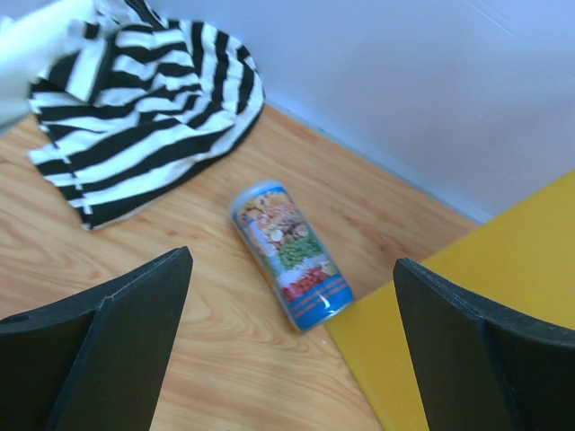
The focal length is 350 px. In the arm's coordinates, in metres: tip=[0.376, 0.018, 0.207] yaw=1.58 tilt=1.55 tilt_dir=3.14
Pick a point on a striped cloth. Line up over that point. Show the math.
Striped cloth: pixel (144, 108)
Where the gripper would land: (190, 372)
Error right in the picture ≈ -0.111 m
Error up in the picture ≈ 0.258 m
Picture right, in the arm's axes = (cos(yaw), sin(yaw)) = (cos(1.58), sin(1.58)) = (-0.009, 1.000)
Picture up, in the arm's axes = (-sin(yaw), cos(yaw)) = (-1.000, -0.009)
Move = error right × picture right + error up × picture up = -0.111 × (-0.009, 1.000) + 0.258 × (-1.000, -0.009) = (-0.257, -0.113) m
Target = tip + move = (0.376, 0.018) + (-0.257, -0.113) = (0.119, -0.095) m
Distance to move = √((-0.257)² + (-0.113)²) = 0.281 m
Lined up before the move (within 0.02 m)? 0.281 ≥ 0.02, so no
